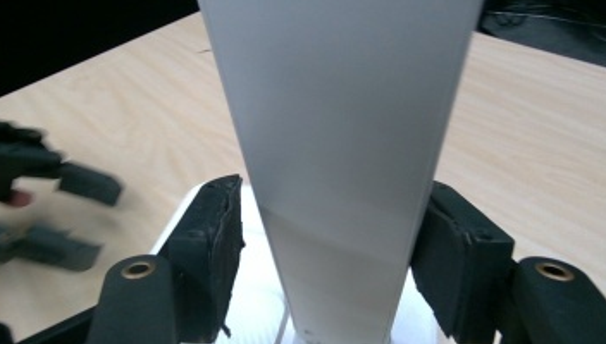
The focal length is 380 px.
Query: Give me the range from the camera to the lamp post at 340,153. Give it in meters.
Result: 0.065 meters.
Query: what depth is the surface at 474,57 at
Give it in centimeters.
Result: 38.9 centimeters.
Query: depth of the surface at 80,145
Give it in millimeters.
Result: 336 millimeters.
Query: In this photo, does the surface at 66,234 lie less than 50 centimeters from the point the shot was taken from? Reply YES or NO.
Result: YES.
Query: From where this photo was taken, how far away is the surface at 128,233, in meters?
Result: 0.261 meters.
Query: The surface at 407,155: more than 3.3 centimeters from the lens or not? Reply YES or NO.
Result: YES.
